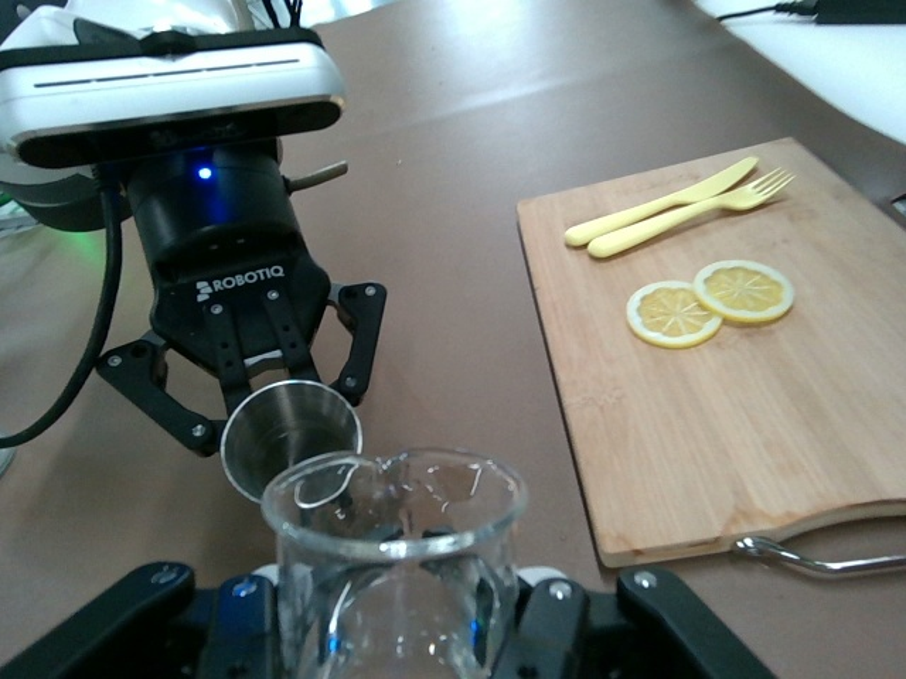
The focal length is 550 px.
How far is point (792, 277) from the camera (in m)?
0.347
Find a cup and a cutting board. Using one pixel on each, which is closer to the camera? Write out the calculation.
Cup: pixel (398, 586), depth ≈ 9.9 cm
Cutting board: pixel (766, 430), depth ≈ 27.7 cm
Compare the depths: 9.9 < 27.7
Closer: cup
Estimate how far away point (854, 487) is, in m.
0.247
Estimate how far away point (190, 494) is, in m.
0.367
